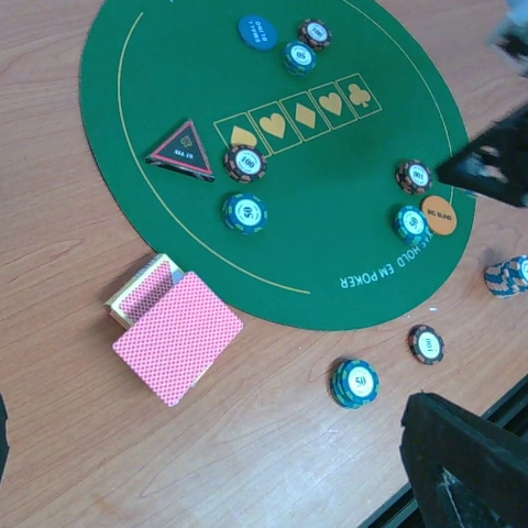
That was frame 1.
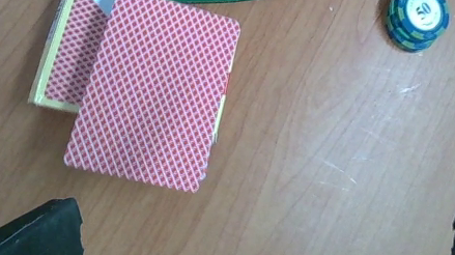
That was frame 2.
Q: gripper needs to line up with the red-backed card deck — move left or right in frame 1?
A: left
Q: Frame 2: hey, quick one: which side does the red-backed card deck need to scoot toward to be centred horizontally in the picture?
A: right
